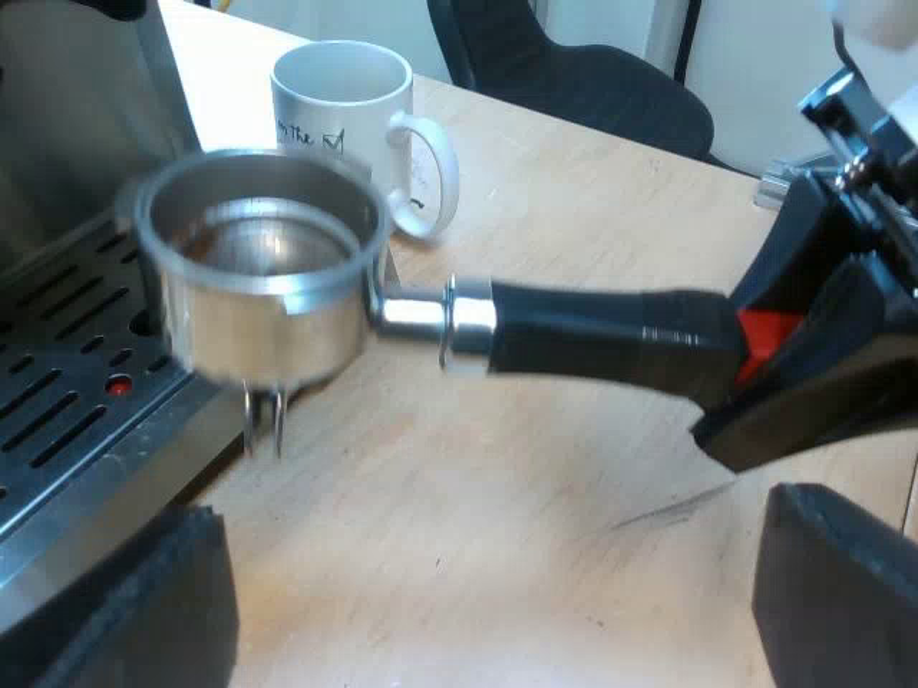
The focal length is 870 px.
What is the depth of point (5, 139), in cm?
38.5
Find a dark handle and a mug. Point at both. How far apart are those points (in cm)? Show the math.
Dark handle: pixel (674, 343), depth ≈ 23.7 cm
Mug: pixel (349, 122), depth ≈ 48.1 cm
Offset across the image ≈ 17.7 cm
Depth offset = 48.1 - 23.7 = 24.4 cm
Straight-line distance = √(offset across the image² + depth offset²) = √(17.7² + 24.4²) = 30.1 cm
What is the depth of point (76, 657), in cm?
8.0
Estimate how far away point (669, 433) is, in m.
0.443
